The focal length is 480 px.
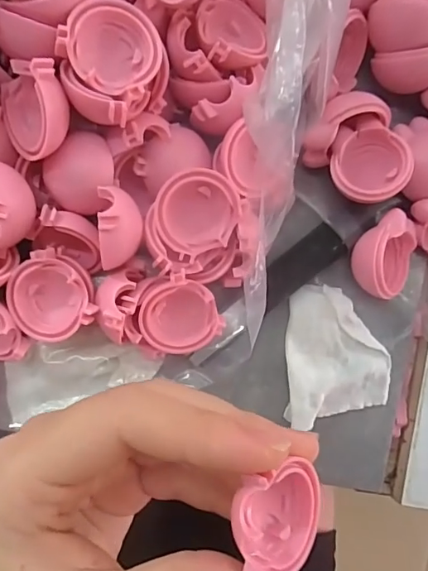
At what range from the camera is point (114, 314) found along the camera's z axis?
6.38 inches

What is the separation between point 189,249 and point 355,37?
111 millimetres

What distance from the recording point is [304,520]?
0.127m

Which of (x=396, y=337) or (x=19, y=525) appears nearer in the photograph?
(x=19, y=525)

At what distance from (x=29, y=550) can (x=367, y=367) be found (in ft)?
0.482

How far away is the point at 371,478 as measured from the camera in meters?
0.209

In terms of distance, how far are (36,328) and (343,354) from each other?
12.3 cm

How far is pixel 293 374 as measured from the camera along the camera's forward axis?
0.200 metres

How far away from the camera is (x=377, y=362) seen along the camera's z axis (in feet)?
0.677

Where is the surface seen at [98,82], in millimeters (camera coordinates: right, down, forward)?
(-36, -63, 151)

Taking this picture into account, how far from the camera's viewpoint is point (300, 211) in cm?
20.6

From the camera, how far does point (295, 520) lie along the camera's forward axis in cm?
12.8

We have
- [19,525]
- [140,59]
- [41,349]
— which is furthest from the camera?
[41,349]

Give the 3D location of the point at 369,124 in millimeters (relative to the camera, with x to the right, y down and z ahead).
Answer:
(59, -61, 192)

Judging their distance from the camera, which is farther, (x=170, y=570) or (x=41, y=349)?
(x=41, y=349)

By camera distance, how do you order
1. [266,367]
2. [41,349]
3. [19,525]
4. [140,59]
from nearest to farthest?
[19,525] < [140,59] < [41,349] < [266,367]

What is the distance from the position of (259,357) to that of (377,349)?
0.050 metres

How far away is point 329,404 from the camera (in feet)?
0.672

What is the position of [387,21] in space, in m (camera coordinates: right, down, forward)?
(0.065, -0.099, 0.191)

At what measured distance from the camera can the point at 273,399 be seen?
0.201 metres

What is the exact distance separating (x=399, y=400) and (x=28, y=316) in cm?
16.1

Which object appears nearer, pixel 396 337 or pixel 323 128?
pixel 323 128

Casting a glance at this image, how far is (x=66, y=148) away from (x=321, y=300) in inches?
4.50
